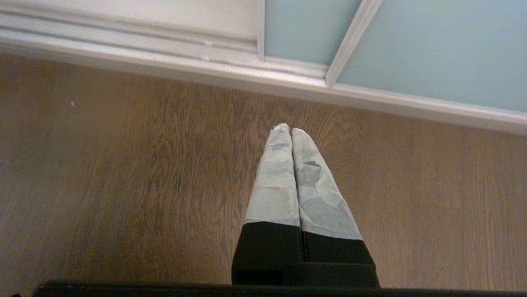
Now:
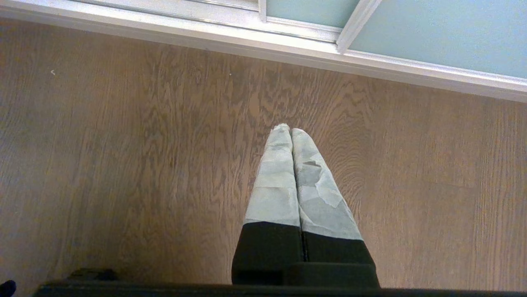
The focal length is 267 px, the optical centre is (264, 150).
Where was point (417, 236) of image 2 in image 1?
[410, 256]
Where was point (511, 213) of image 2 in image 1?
[498, 233]
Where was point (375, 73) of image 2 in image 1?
[361, 104]
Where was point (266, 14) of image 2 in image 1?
[264, 53]
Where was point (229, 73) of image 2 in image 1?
[230, 104]
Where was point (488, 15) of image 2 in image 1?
[447, 54]
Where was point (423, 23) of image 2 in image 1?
[396, 60]
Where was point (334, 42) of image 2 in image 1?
[323, 77]
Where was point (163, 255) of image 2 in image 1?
[163, 277]
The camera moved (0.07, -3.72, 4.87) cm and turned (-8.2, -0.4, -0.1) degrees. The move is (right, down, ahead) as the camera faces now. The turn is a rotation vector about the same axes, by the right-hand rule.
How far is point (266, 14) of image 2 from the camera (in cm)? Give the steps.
Match in image 1: (264, 53)
Lens distortion: small
Without the rotation = (264, 53) rotated by (8.2, 0.4, 0.1) degrees = (266, 7)
Disparity in y = 7 - 14 = -7 px, too small to triangulate
Depth ≈ 52.8 cm
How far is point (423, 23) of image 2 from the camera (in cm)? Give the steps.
Match in image 1: (396, 60)
Lens distortion: small
Without the rotation = (396, 60) rotated by (8.2, 0.4, 0.1) degrees = (407, 15)
Disparity in x = 407 - 423 = -16 px
Pixels from centre = 407 - 264 = 143 px
Depth = (focal length · move right - pixels from centre · move ahead) / disparity = (267 · 0.07 - 143 · 4.87) / (-16) = (18.69 - 696.41) / (-16) = -677.72 / (-16) = 42.4 cm
